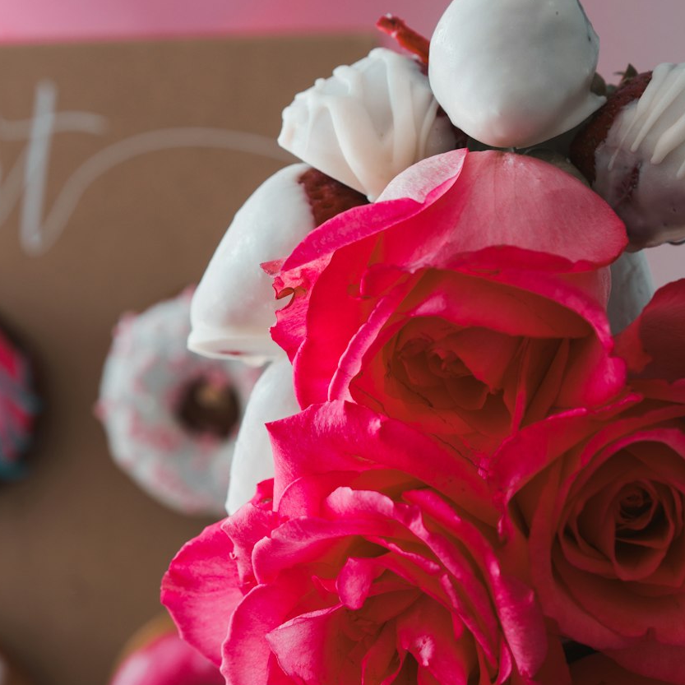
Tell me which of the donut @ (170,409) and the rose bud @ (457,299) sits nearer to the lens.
the rose bud

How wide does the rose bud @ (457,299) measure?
7.0 cm

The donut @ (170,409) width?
7.6 cm

